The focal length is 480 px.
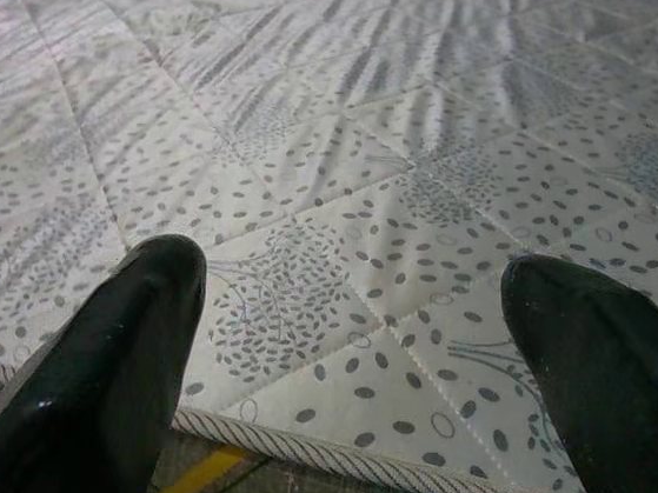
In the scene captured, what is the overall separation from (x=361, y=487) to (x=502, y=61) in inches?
16.60

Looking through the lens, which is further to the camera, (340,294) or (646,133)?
(646,133)

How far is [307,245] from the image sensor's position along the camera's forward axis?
292 millimetres

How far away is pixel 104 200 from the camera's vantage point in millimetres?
338

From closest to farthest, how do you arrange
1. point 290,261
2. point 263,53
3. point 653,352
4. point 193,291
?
point 653,352 → point 193,291 → point 290,261 → point 263,53

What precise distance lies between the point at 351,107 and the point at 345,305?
0.218m

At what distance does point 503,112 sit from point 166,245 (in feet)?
1.213

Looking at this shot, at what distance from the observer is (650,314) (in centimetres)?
7.0

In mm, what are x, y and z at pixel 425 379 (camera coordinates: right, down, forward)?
(45, 62, 223)

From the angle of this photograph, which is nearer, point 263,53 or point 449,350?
point 449,350

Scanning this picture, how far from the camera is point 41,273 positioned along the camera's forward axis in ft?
0.948

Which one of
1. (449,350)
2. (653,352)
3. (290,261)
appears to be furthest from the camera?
(290,261)

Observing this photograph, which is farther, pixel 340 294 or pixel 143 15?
pixel 143 15

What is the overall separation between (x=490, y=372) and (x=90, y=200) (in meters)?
0.286

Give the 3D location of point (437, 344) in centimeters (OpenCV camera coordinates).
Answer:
(5.3, 4.8, 23.6)

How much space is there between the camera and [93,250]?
30.1cm

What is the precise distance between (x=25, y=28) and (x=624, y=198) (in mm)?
722

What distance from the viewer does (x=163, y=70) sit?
19.55 inches

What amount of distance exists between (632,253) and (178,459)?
267mm

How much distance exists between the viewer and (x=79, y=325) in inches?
2.62

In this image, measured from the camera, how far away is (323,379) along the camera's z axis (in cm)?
22.6

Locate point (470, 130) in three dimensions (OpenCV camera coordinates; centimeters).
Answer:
(11.2, -9.2, 38.0)

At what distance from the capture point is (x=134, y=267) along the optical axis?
82 millimetres
